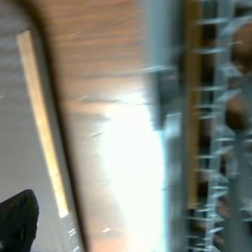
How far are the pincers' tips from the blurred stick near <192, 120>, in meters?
0.121
